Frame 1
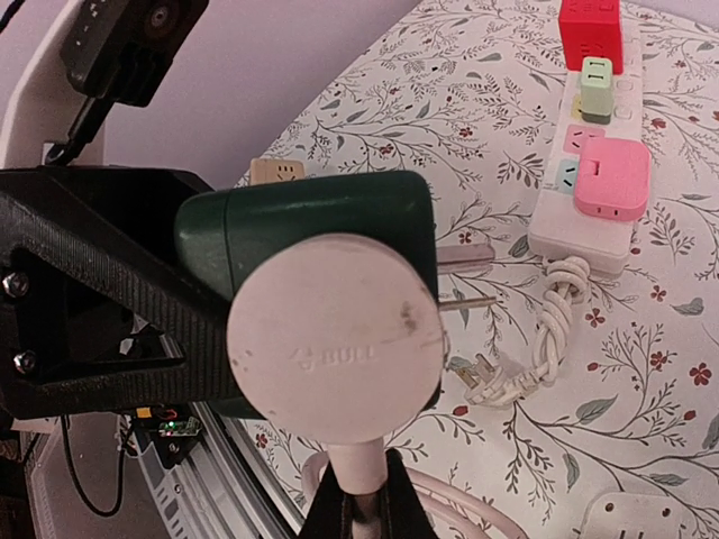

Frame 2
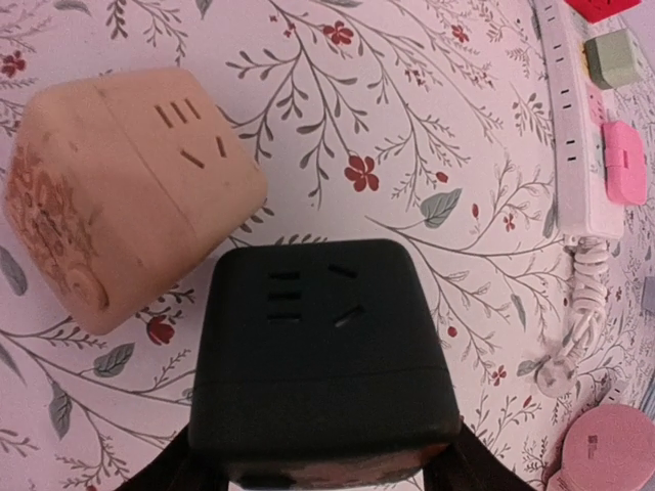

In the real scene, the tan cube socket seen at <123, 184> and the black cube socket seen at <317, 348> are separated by 5.4 cm, point to point.
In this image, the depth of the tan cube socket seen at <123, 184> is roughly 6.4 cm.
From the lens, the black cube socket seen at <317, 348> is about 7.2 cm away.
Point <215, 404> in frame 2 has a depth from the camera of 6.1 cm.
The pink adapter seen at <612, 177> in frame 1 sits 22.8 cm from the camera.
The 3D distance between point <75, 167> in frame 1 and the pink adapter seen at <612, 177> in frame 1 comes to 30.4 cm.
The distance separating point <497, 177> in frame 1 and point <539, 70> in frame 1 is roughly 16.6 cm.
